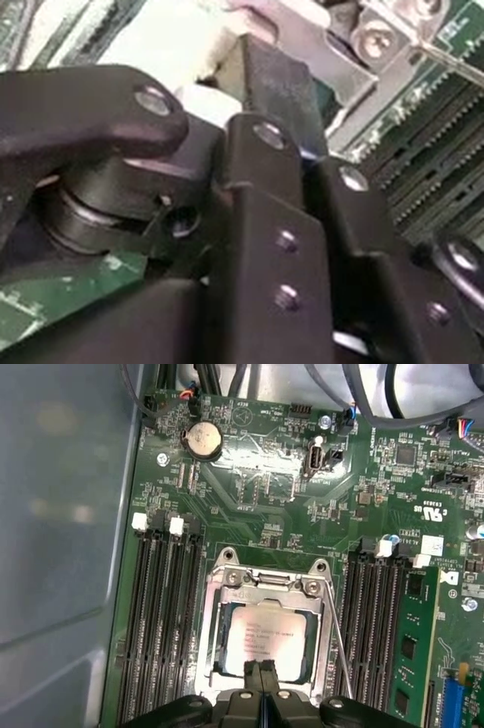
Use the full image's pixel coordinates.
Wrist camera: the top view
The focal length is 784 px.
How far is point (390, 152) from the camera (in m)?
0.185
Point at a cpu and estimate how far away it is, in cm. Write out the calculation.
Pixel: (160, 38)
Edge pixels: (132, 19), (207, 74)
Size in pixels = sqrt((207 - 132)**2 + (74 - 19)**2) = 93 px
True size ~ 2.0 cm
Distance from the camera = focal length * true size / size in pixels = 784 * 2.0 / 93 = 16.9 cm
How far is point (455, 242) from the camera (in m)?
0.124
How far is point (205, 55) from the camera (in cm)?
16.6
